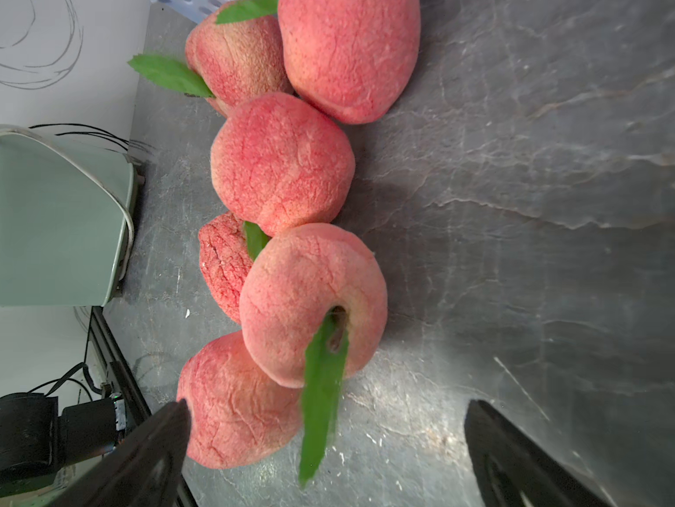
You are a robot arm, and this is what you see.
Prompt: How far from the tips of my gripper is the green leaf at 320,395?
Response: 1 cm

